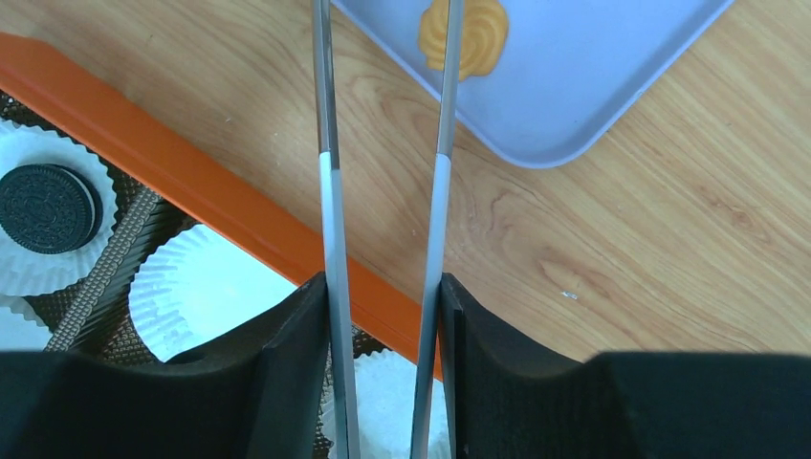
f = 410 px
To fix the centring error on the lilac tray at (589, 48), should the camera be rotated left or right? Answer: Right.
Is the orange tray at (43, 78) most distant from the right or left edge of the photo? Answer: Right.
